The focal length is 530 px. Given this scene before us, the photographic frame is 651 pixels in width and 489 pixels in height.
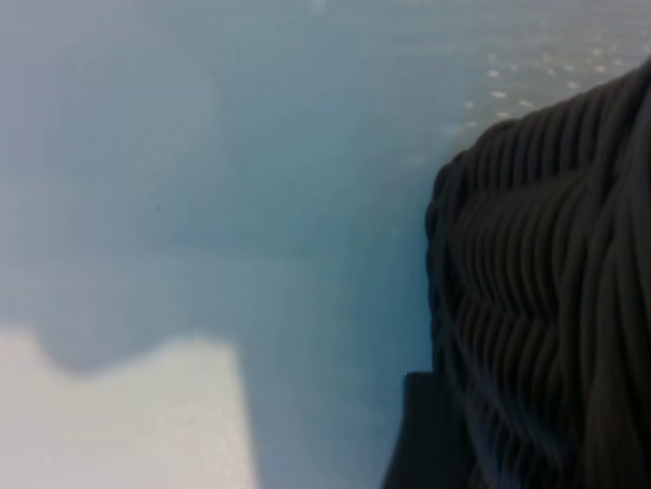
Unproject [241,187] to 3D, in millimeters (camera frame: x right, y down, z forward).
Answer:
(-20, -10, 119)

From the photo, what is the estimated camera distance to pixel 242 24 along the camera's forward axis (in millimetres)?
112

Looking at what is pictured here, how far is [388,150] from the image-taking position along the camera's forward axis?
0.13m

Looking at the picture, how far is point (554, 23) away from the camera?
0.448ft

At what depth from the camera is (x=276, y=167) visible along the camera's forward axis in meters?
0.12

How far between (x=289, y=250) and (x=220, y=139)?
3.1 cm

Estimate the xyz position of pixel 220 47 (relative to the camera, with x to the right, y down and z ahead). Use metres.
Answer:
(-0.024, -0.039, 0.112)

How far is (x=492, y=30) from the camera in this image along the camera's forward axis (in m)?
0.13

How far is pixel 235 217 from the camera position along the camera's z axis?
0.395 feet

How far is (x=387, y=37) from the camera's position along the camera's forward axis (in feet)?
0.40

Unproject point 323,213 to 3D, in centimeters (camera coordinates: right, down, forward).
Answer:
(-0.2, -0.4, 12.8)

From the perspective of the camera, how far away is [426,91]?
0.418 feet

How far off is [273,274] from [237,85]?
44 millimetres

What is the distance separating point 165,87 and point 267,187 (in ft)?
0.10

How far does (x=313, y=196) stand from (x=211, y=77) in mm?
35

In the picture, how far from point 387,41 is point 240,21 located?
0.110 feet

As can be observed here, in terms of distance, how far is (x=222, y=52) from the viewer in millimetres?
112

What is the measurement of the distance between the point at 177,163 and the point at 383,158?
4.8cm
